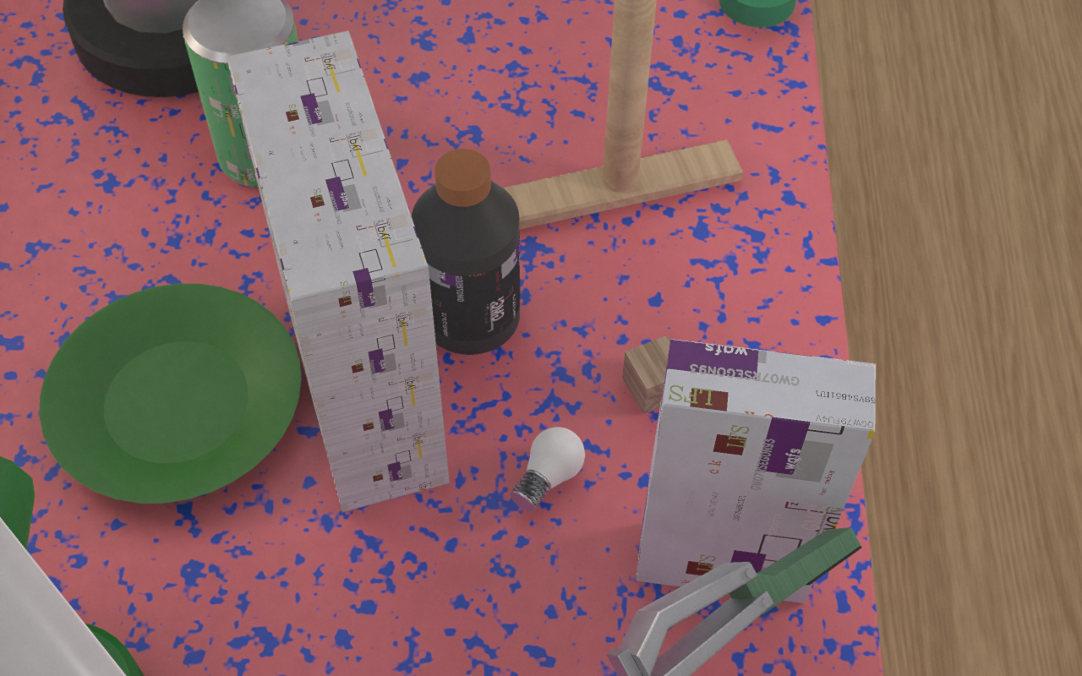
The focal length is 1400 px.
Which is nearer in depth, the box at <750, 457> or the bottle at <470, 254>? the box
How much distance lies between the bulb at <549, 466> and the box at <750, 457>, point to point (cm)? 16.7 centimetres
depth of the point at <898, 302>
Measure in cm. 189.5 centimetres
